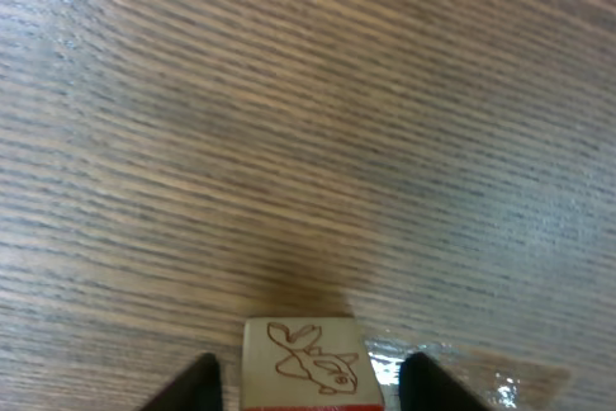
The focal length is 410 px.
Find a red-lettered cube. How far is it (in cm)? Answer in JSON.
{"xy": [306, 362], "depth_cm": 9.5}
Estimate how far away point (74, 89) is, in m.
0.084
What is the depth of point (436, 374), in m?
0.079
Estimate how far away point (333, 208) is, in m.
0.099
